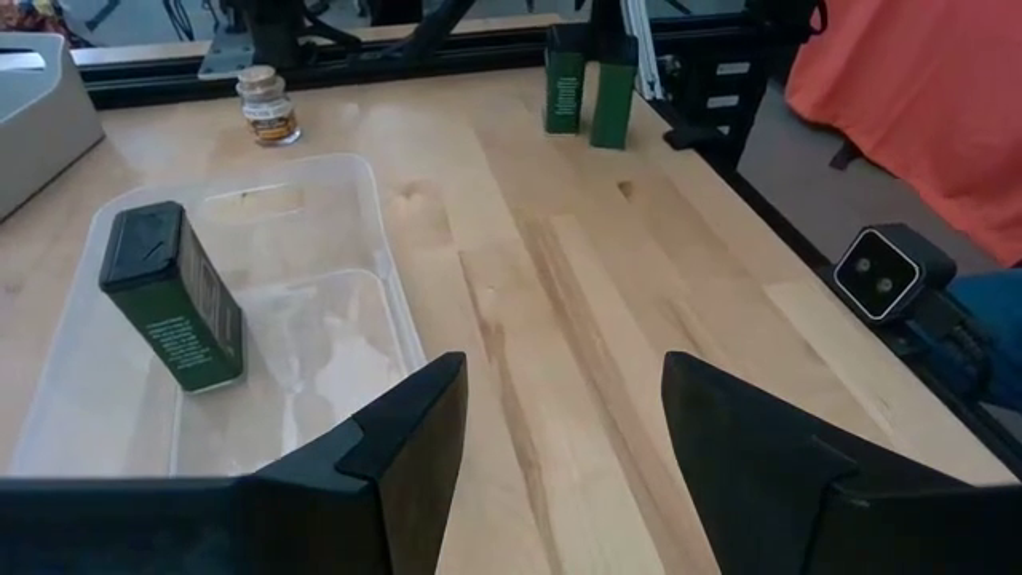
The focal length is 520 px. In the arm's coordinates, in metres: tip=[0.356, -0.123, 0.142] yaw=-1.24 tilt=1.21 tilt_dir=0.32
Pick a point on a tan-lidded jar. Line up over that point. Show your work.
Tan-lidded jar: at (267, 109)
Where the gripper would land: below the image
Gap right in the image: about -0.224 m
Gap up in the image: about 0.372 m
Image right, in the arm's axes = (cos(yaw), sin(yaw)) = (cos(-1.24), sin(-1.24)) = (0.325, -0.946)
Image up, in the arm's axes = (-sin(yaw), cos(yaw)) = (0.946, 0.325)
Move = gap right * image right + gap up * image up = -0.224 * (0.325, -0.946) + 0.372 * (0.946, 0.325) = (0.279, 0.333) m
Goal = tip + move = (0.356, -0.123) + (0.279, 0.333) = (0.635, 0.210) m
Distance to move = sqrt(0.279^2 + 0.333^2) = 0.434 m
Lined up before moving (within 0.02 m)? 0.434 >= 0.02, so no
